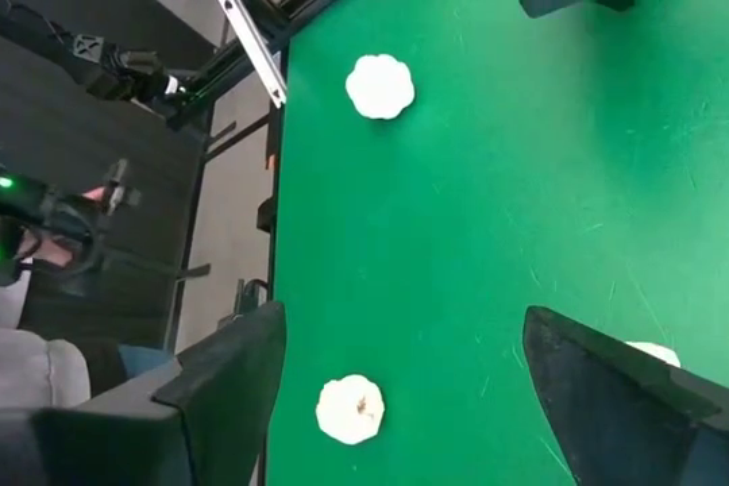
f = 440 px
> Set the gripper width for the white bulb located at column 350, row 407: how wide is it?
about 5 cm
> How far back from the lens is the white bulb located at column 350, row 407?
about 30 cm
